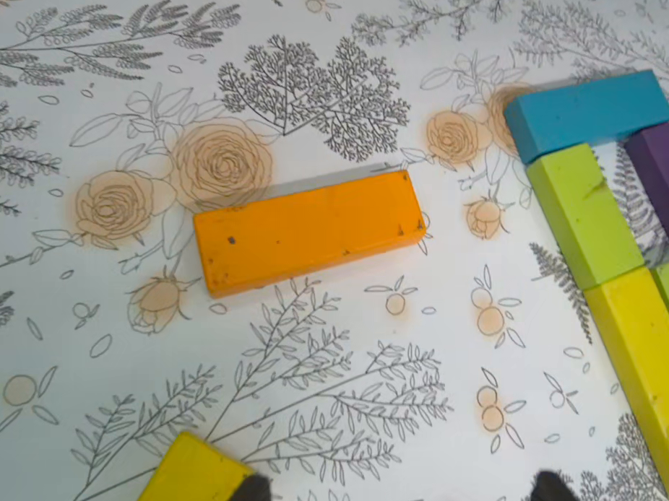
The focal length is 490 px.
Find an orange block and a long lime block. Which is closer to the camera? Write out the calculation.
Orange block: pixel (307, 233), depth ≈ 18.8 cm
Long lime block: pixel (581, 214), depth ≈ 22.3 cm
Comparison: 18.8 < 22.3
Closer to the camera: orange block
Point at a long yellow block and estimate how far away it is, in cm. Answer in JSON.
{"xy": [659, 383], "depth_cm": 20.8}
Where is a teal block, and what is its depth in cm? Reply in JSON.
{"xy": [590, 113], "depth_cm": 24.3}
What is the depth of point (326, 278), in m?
0.199
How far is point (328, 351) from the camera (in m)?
0.191
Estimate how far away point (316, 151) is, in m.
0.215
